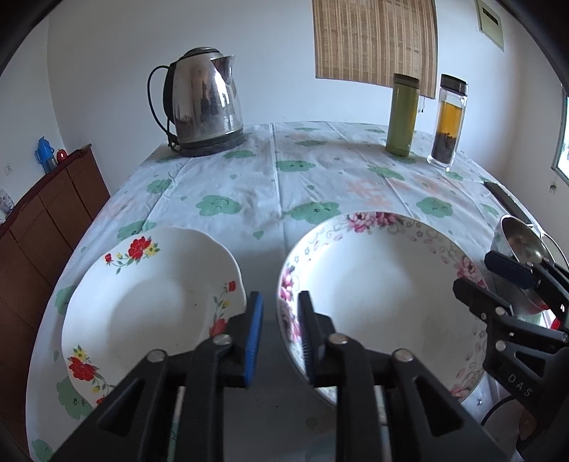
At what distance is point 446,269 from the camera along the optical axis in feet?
0.49

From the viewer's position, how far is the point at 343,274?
0.561 ft

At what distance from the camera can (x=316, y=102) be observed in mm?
1421

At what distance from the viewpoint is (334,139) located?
0.45 m

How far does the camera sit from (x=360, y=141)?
1.477ft

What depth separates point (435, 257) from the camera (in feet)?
0.52

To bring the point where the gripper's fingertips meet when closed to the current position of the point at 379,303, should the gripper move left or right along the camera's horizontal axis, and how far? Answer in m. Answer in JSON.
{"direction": "right", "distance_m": 0.078}

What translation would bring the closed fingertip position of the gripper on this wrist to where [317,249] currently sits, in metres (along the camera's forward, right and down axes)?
(0.041, 0.032, -0.030)

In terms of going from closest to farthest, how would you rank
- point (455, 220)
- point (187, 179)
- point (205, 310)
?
point (205, 310) → point (455, 220) → point (187, 179)

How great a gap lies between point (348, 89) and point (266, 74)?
2.140 ft

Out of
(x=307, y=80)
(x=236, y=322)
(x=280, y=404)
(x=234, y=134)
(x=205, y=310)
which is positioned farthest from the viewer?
(x=307, y=80)

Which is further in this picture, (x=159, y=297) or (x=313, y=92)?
(x=313, y=92)

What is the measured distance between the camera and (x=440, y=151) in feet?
1.13

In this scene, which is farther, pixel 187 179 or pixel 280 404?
pixel 187 179

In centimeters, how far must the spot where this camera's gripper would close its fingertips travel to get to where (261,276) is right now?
5.7

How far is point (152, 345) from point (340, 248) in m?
0.17

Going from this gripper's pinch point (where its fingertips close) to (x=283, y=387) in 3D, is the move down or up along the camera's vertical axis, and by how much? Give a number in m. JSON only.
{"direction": "down", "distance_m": 0.059}

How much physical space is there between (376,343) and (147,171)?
488 mm

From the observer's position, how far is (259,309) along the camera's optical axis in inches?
3.99

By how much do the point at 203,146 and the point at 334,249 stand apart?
371 millimetres

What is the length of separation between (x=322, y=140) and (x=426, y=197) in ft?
0.88

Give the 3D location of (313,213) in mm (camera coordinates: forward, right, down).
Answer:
(243, 40, -34)

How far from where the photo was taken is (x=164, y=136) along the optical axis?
148.2 centimetres

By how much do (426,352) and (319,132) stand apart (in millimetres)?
521

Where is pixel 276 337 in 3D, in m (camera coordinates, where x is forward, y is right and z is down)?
(0.145, -0.001, 0.068)

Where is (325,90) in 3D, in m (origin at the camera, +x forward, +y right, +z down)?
(1.354, 0.369, -1.185)

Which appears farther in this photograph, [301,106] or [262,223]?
[301,106]
